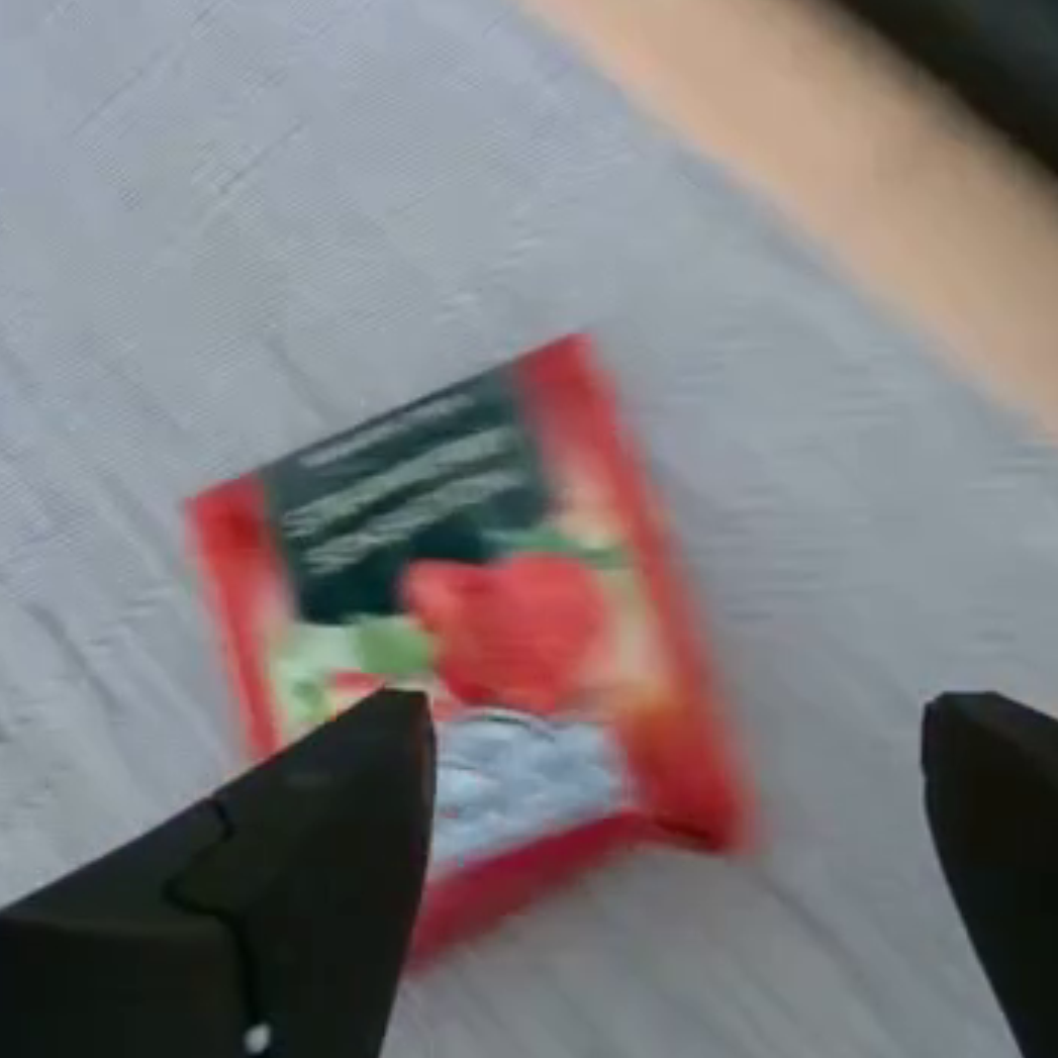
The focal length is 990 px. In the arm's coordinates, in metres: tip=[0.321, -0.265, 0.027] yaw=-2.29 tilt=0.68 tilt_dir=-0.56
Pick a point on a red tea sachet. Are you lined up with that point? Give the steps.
Red tea sachet: at (468, 638)
Spot straight below the gripper: (682, 729)
Offset right in the image ≈ -0.028 m
Offset up in the image ≈ 0.013 m
Image right, in the arm's axes = (cos(yaw), sin(yaw)) = (cos(-2.29), sin(-2.29)) = (-0.659, -0.752)
Image up, in the arm's axes = (-sin(yaw), cos(yaw)) = (0.752, -0.659)
Move = offset right * image right + offset up * image up = -0.028 * (-0.659, -0.752) + 0.013 * (0.752, -0.659) = (0.028, 0.012) m
Target = tip + move = (0.321, -0.265) + (0.028, 0.012) = (0.349, -0.253) m
Length of the move = sqrt(0.028^2 + 0.012^2) = 0.030 m
Lined up (within 0.02 m)? 0.030 >= 0.02, so no
